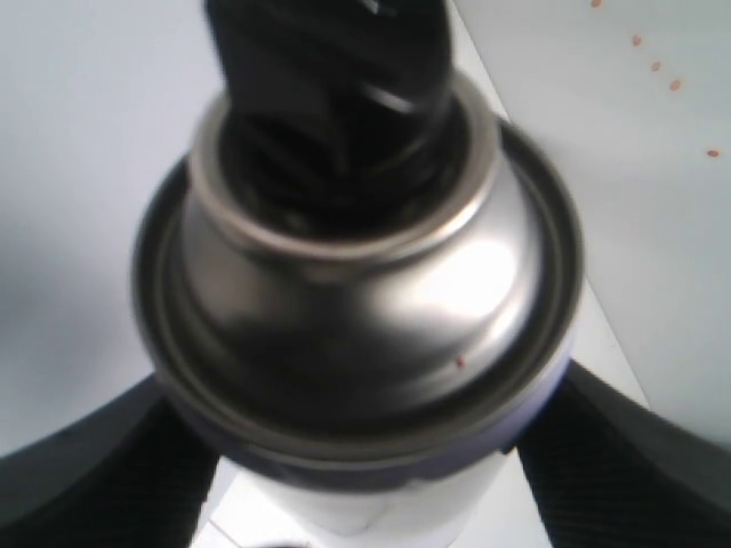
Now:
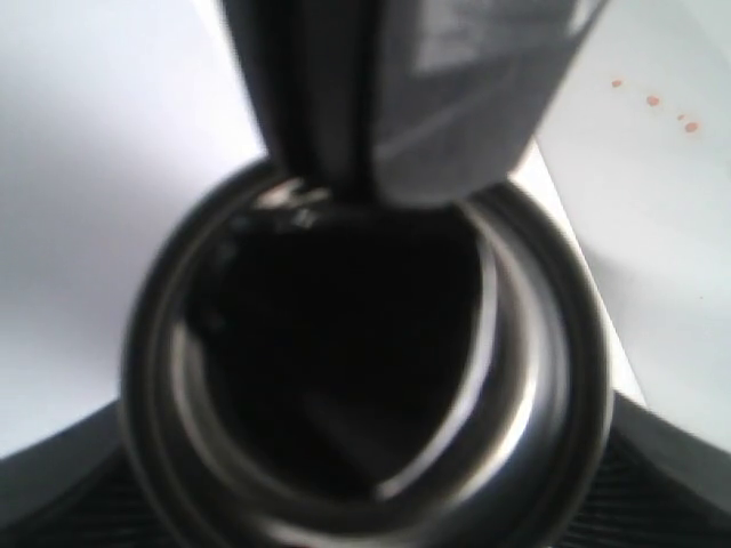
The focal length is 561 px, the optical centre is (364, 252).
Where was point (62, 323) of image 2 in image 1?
[75, 161]
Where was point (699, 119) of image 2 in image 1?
out of view
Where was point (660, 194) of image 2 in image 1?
[576, 69]
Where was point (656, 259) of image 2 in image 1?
[577, 130]
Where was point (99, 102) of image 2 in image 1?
out of view
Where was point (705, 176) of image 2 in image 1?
[611, 47]
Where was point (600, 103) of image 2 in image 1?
out of view
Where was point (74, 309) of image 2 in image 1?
[82, 152]
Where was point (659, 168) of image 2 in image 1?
[573, 44]
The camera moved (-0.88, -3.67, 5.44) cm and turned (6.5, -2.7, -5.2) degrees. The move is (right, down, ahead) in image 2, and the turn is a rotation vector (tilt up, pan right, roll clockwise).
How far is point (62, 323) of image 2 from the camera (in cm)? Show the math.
Same point in image 1: (75, 161)
Lens distortion: small
With the camera's turn undone = (75, 161) rotated by (-6.5, 2.7, 5.2) degrees = (118, 203)
Parallax in y = 203 - 323 = -120 px
Pixels from centre = 203 - 252 = -49 px
Depth = (focal length * move down - pixels from centre * move ahead) / parallax = (561 * (-3.67) - (-49) * 5.44) / (-120) = (-2058.87 - (-266.56)) / (-120) = -1792.31 / (-120) = 14.9 cm
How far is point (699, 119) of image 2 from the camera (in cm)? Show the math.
Same point in image 1: out of view, so can't triangulate
Depth: about 35.5 cm
